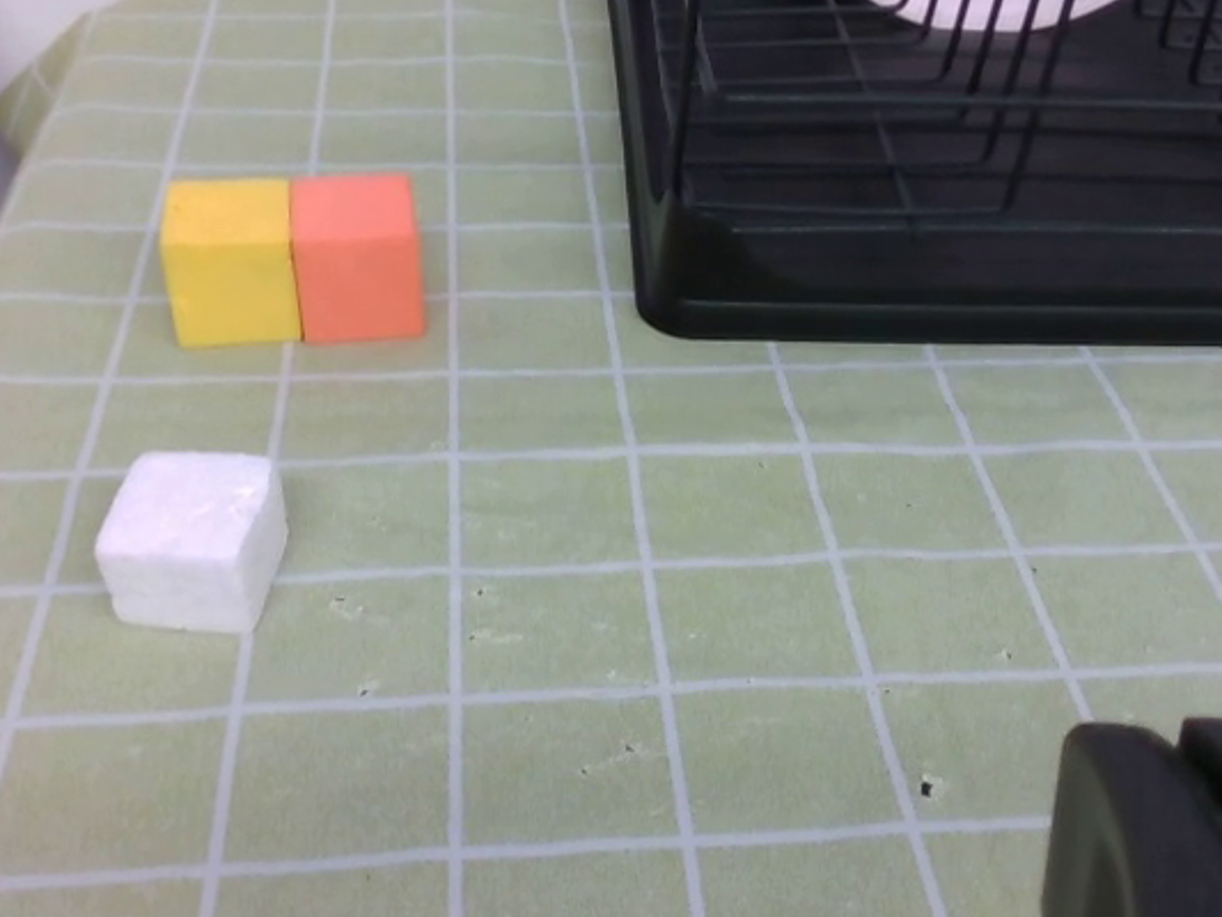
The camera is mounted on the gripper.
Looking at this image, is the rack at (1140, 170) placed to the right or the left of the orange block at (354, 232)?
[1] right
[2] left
[1] right

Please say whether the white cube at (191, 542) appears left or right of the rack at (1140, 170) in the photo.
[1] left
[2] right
[1] left

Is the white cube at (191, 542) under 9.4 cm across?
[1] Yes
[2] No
[1] Yes

